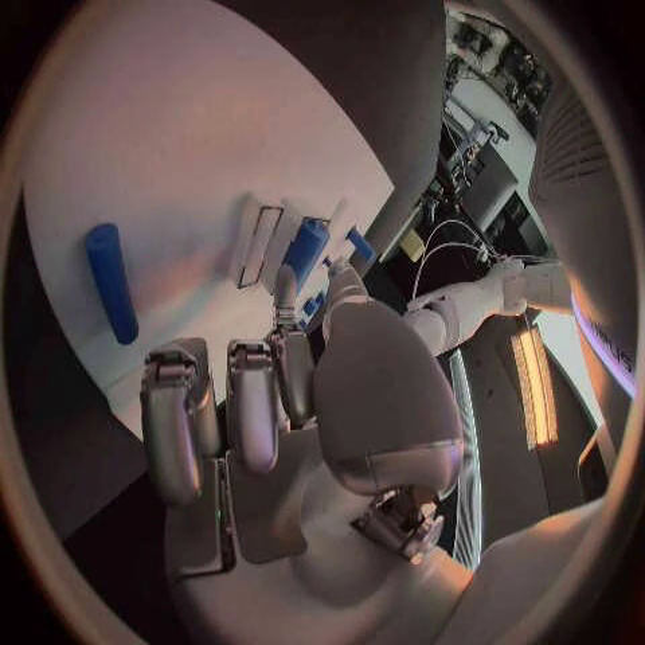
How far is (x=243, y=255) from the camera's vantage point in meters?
0.110

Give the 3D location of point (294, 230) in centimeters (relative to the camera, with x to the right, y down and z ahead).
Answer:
(-1.6, -5.2, 12.1)

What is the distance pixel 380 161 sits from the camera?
175mm

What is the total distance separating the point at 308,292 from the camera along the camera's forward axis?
0.907 feet

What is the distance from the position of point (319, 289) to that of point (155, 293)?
253mm

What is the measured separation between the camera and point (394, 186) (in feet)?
0.874

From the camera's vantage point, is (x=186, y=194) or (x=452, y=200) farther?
(x=452, y=200)

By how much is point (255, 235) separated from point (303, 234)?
0.035 m

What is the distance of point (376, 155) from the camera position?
0.159 meters

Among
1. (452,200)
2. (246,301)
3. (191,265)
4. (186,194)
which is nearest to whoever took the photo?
(186,194)

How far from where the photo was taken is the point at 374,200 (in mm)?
237

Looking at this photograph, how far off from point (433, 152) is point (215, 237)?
1.551 ft

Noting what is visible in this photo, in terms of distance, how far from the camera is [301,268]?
139 millimetres

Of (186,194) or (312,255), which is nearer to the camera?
(186,194)

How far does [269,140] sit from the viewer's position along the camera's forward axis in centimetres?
7.5

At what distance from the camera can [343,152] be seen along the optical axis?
0.398 ft

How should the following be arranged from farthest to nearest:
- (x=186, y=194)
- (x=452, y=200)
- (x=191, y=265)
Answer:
(x=452, y=200) > (x=191, y=265) > (x=186, y=194)

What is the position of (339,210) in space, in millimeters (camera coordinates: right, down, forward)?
(23, -96, 180)

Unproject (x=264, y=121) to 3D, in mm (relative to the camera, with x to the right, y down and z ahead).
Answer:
(-26, -78, 65)

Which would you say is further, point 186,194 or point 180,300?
point 180,300

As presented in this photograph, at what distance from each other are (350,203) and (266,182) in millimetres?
123

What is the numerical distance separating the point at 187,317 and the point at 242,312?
0.202ft

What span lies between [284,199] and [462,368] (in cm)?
350.1
